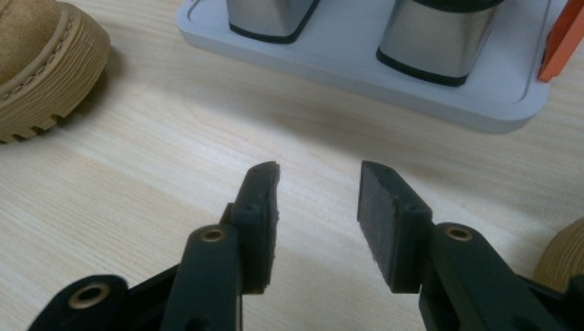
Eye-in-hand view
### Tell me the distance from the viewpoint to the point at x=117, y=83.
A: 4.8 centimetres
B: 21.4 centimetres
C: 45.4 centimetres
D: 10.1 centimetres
B: 21.4 centimetres

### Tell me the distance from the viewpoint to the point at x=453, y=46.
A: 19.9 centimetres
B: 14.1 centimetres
B: 14.1 centimetres

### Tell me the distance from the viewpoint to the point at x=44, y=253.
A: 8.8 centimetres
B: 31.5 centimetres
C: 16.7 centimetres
C: 16.7 centimetres

